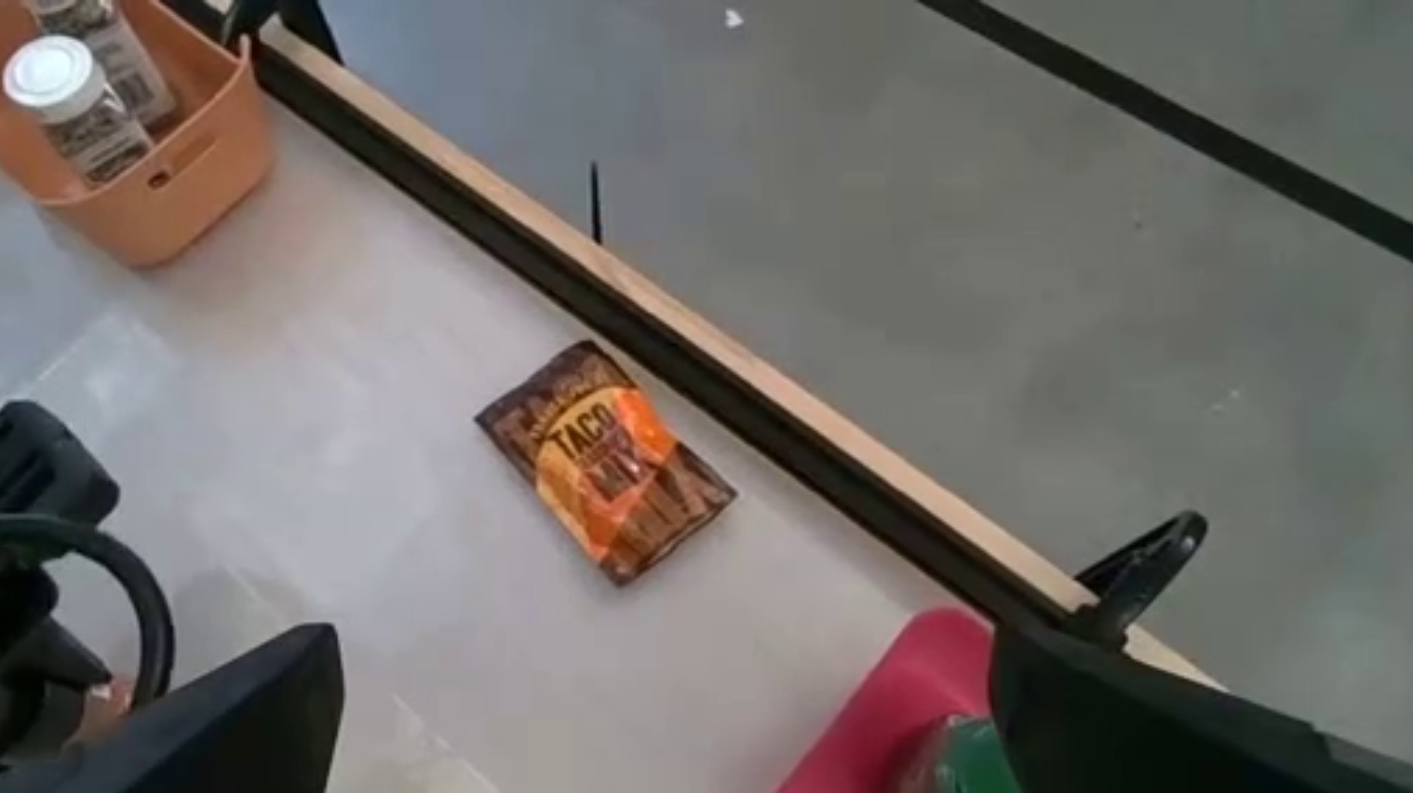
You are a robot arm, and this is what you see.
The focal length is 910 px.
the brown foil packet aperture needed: 7.2 centimetres.
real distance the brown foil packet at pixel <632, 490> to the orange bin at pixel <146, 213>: 30.4 centimetres.
